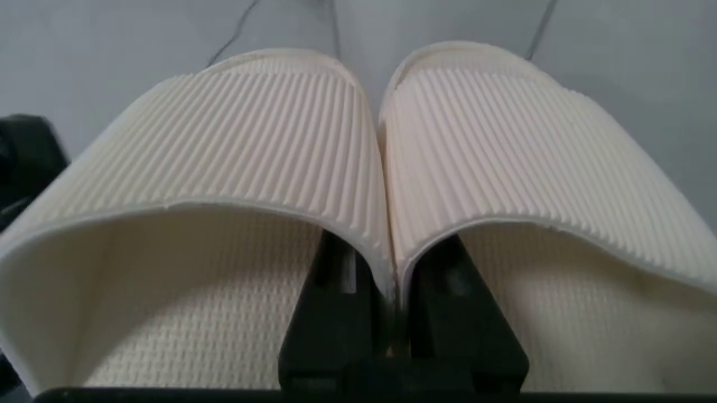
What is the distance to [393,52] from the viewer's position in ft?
1.292

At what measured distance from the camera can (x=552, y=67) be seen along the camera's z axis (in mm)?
245

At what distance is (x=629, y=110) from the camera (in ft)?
0.720

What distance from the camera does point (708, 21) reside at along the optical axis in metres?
0.168
